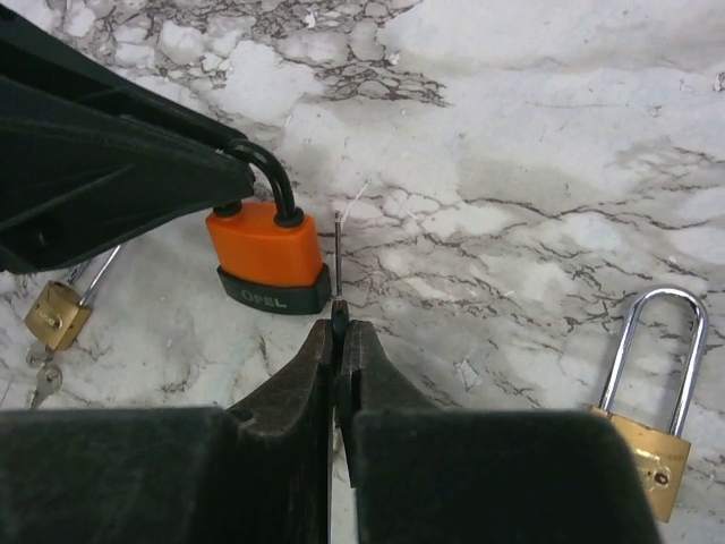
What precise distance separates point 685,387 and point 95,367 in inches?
10.19

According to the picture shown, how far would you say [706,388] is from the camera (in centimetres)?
14.6

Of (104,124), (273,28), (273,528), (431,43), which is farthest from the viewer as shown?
(273,28)

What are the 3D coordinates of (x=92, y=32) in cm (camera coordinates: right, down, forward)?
(-17.5, -15.5, 28.3)

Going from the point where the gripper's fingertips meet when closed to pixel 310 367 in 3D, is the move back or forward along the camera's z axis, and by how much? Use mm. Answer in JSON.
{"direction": "back", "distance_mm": 48}

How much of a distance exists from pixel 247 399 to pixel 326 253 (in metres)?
0.119

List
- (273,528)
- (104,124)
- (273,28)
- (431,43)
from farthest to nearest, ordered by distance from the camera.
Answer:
(273,28) → (431,43) → (104,124) → (273,528)

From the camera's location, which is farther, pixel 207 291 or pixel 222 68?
pixel 222 68

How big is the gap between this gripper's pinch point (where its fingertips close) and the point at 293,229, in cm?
4.1

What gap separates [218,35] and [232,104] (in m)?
0.048

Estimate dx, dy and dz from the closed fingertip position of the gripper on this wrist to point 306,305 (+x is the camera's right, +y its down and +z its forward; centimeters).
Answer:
(-1.7, -0.6, 3.1)

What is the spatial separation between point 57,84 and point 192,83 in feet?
0.421

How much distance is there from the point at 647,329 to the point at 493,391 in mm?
58

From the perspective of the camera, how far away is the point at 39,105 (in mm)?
119

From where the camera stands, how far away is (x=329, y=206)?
204 millimetres

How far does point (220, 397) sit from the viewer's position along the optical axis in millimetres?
202

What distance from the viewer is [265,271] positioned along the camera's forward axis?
172 millimetres

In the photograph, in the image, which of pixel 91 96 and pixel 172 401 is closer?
pixel 91 96

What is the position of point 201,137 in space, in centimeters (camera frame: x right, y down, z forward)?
(-5.4, -4.5, 14.6)

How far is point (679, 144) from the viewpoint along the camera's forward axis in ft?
0.537

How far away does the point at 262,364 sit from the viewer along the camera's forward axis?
199 mm

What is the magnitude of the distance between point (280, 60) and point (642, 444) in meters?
0.230

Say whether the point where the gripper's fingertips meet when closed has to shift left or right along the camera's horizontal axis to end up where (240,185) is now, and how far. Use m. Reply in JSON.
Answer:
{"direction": "left", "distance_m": 0.035}

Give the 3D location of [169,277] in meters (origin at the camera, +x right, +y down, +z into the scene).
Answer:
(-0.099, 0.002, 0.225)

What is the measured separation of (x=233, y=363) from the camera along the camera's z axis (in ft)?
0.668

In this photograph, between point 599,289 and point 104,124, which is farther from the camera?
point 599,289

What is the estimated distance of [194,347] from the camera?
0.696 ft
